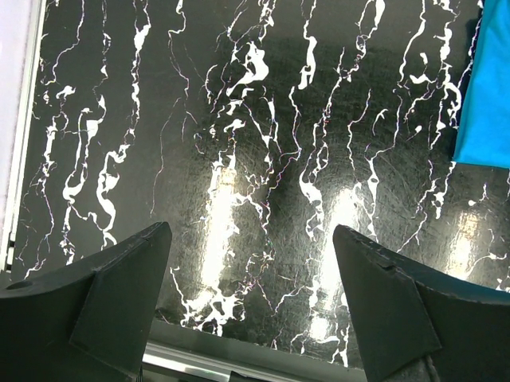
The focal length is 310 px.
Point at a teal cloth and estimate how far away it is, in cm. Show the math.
Location: (484, 129)
Edges: (481, 20), (481, 164)
Apparent size = 164 - 20 = 144 px
True size: about 13.5 cm
Depth = focal length * true size / apparent size = 310 * 13.5 / 144 = 29.1 cm
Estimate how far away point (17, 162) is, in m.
0.35
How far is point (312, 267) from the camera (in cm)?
32.3
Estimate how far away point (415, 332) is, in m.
0.08
